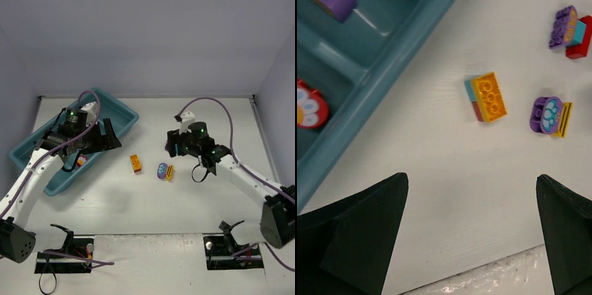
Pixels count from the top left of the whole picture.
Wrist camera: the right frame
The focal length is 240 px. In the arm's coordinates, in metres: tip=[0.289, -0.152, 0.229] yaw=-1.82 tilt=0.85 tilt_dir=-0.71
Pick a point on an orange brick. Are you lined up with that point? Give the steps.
Orange brick: pixel (487, 97)
Going straight down, the gripper lands at: (407, 143)
Error right in the image ≈ 0.102 m
Error up in the image ≈ 0.063 m
Image right, in the arm's axes = (cos(yaw), sin(yaw)) = (cos(-1.82), sin(-1.82)) = (-0.247, -0.969)
Image up, in the arm's axes = (-sin(yaw), cos(yaw)) = (0.969, -0.247)
Move = error right · image right + error up · image up = 0.102 · (-0.247, -0.969) + 0.063 · (0.969, -0.247) = (0.036, -0.114) m
Target = tip + move = (0.289, -0.152) + (0.036, -0.114) = (0.325, -0.266) m
Distance to move = √(0.036² + (-0.114)²) = 0.120 m
Lined up (within 0.02 m)? 0.120 ≥ 0.02, so no
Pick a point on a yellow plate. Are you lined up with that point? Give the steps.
Yellow plate: pixel (565, 120)
Going straight down, the gripper lands at: (407, 143)
Error right in the image ≈ 0.256 m
Error up in the image ≈ 0.032 m
Image right, in the arm's axes = (cos(yaw), sin(yaw)) = (cos(-1.82), sin(-1.82)) = (-0.247, -0.969)
Image up, in the arm's axes = (-sin(yaw), cos(yaw)) = (0.969, -0.247)
Move = error right · image right + error up · image up = 0.256 · (-0.247, -0.969) + 0.032 · (0.969, -0.247) = (-0.032, -0.256) m
Target = tip + move = (0.289, -0.152) + (-0.032, -0.256) = (0.257, -0.408) m
Distance to move = √((-0.032)² + (-0.256)²) = 0.258 m
Lined up (within 0.02 m)? 0.258 ≥ 0.02, so no
